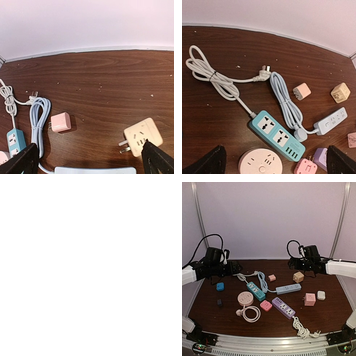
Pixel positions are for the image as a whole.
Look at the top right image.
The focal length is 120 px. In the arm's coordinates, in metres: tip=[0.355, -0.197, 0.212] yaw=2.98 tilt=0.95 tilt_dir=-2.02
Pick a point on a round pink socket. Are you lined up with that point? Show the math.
Round pink socket: pixel (260, 162)
Going straight down, the gripper lands at: (243, 148)
Error right in the picture ≈ 0.036 m
Error up in the picture ≈ -0.029 m
Picture right, in the arm's axes = (cos(yaw), sin(yaw)) = (cos(2.98), sin(2.98)) = (-0.987, 0.161)
Picture up, in the arm's axes = (-sin(yaw), cos(yaw)) = (-0.161, -0.987)
Move = error right × picture right + error up × picture up = 0.036 × (-0.987, 0.161) + (-0.029) × (-0.161, -0.987) = (-0.031, 0.034) m
New position = tip + move = (0.355, -0.197) + (-0.031, 0.034) = (0.324, -0.163) m
Length of the move = √((-0.031)² + 0.034²) = 0.046 m
Lined up (within 0.02 m)? 0.046 ≥ 0.02, so no
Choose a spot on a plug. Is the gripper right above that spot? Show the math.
Plug: pixel (300, 135)
Going straight down, the gripper lands at: (243, 148)
Error right in the picture ≈ 0.138 m
Error up in the picture ≈ 0.039 m
Picture right, in the arm's axes = (cos(yaw), sin(yaw)) = (cos(2.98), sin(2.98)) = (-0.987, 0.161)
Picture up, in the arm's axes = (-sin(yaw), cos(yaw)) = (-0.161, -0.987)
Move = error right × picture right + error up × picture up = 0.138 × (-0.987, 0.161) + 0.039 × (-0.161, -0.987) = (-0.142, -0.016) m
New position = tip + move = (0.355, -0.197) + (-0.142, -0.016) = (0.213, -0.213) m
Length of the move = √((-0.142)² + (-0.016)²) = 0.143 m
Lined up (within 0.02 m)? 0.143 ≥ 0.02, so no
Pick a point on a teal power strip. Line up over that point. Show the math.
Teal power strip: pixel (277, 136)
Going straight down, the gripper lands at: (243, 148)
Error right in the picture ≈ 0.075 m
Error up in the picture ≈ 0.035 m
Picture right, in the arm's axes = (cos(yaw), sin(yaw)) = (cos(2.98), sin(2.98)) = (-0.987, 0.161)
Picture up, in the arm's axes = (-sin(yaw), cos(yaw)) = (-0.161, -0.987)
Move = error right × picture right + error up × picture up = 0.075 × (-0.987, 0.161) + 0.035 × (-0.161, -0.987) = (-0.080, -0.022) m
New position = tip + move = (0.355, -0.197) + (-0.080, -0.022) = (0.275, -0.219) m
Length of the move = √((-0.080)² + (-0.022)²) = 0.083 m
Lined up to begin with (within 0.02 m)? 0.083 ≥ 0.02, so no
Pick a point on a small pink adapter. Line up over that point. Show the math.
Small pink adapter: pixel (302, 91)
Going straight down, the gripper lands at: (243, 148)
Error right in the picture ≈ 0.159 m
Error up in the picture ≈ 0.174 m
Picture right, in the arm's axes = (cos(yaw), sin(yaw)) = (cos(2.98), sin(2.98)) = (-0.987, 0.161)
Picture up, in the arm's axes = (-sin(yaw), cos(yaw)) = (-0.161, -0.987)
Move = error right × picture right + error up × picture up = 0.159 × (-0.987, 0.161) + 0.174 × (-0.161, -0.987) = (-0.185, -0.146) m
New position = tip + move = (0.355, -0.197) + (-0.185, -0.146) = (0.170, -0.343) m
Length of the move = √((-0.185)² + (-0.146)²) = 0.236 m
Lined up to begin with (within 0.02 m)? 0.236 ≥ 0.02, so no
